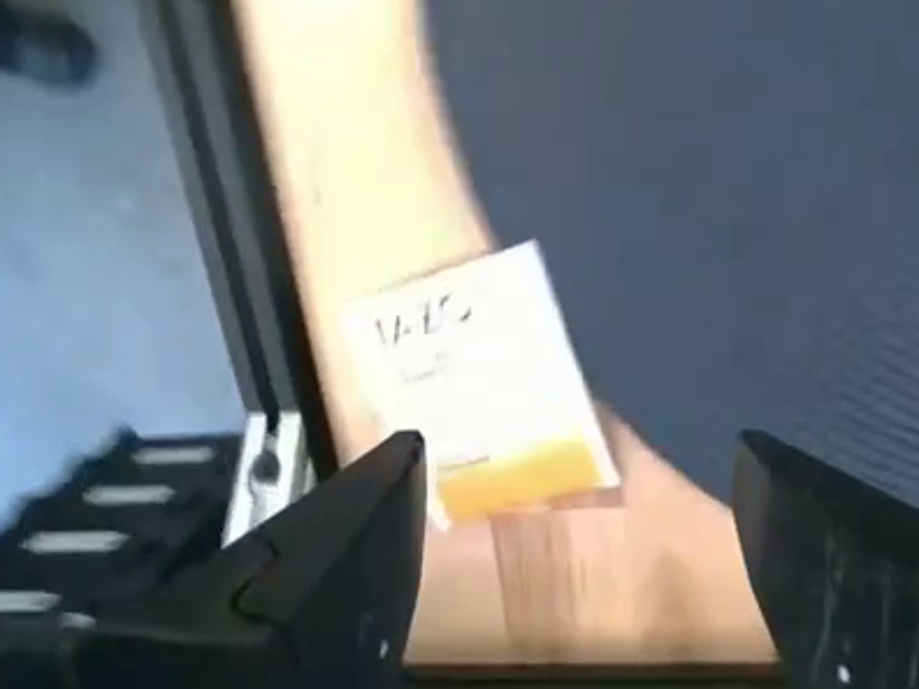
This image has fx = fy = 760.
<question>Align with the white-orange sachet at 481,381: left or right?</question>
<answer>left</answer>
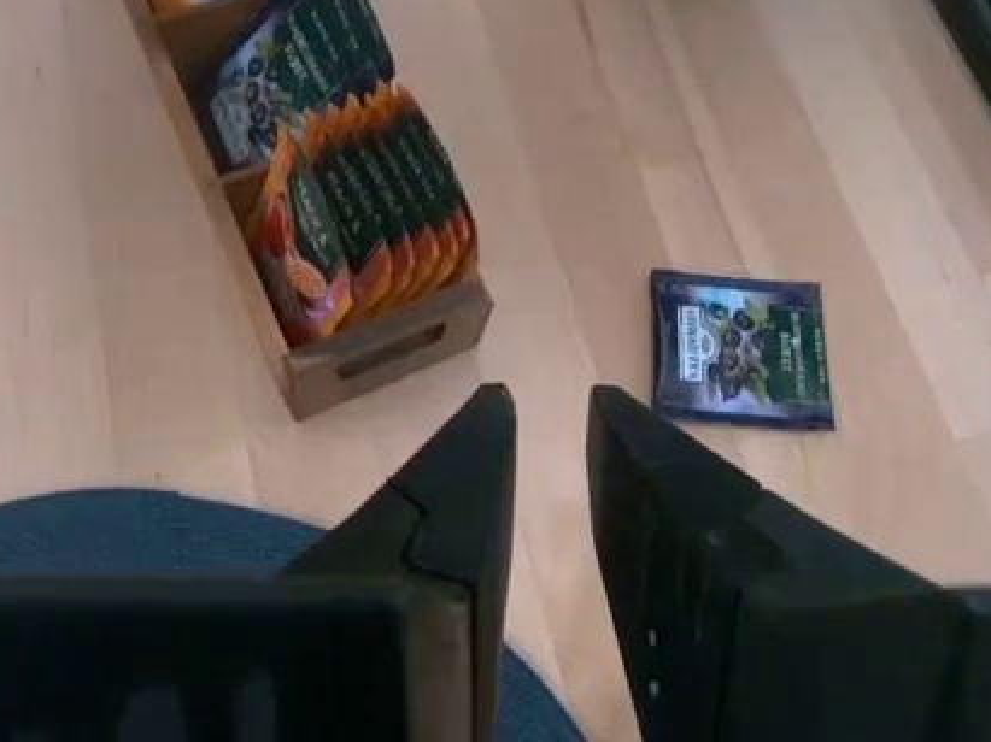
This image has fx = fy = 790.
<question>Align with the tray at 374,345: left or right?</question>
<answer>left</answer>
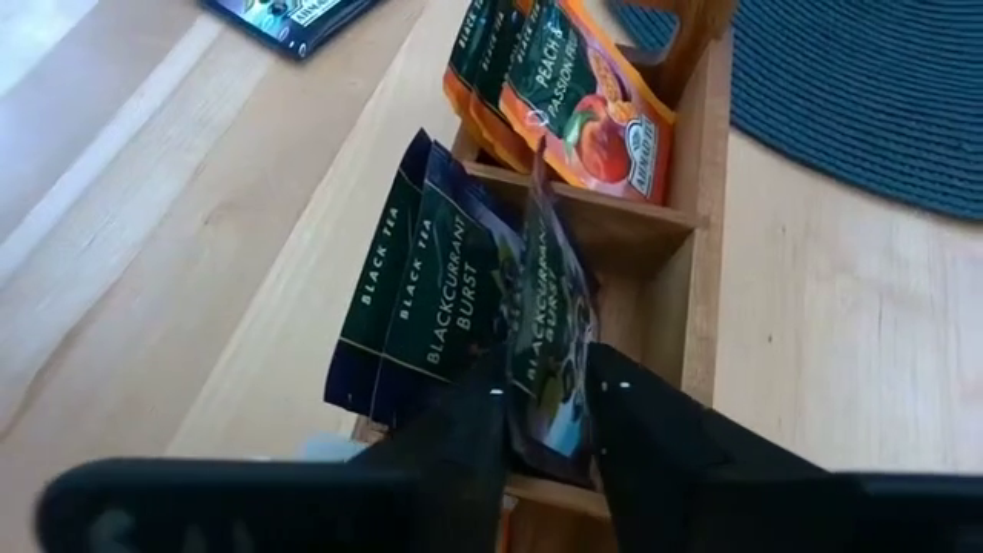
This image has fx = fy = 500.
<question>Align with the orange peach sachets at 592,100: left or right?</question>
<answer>right</answer>
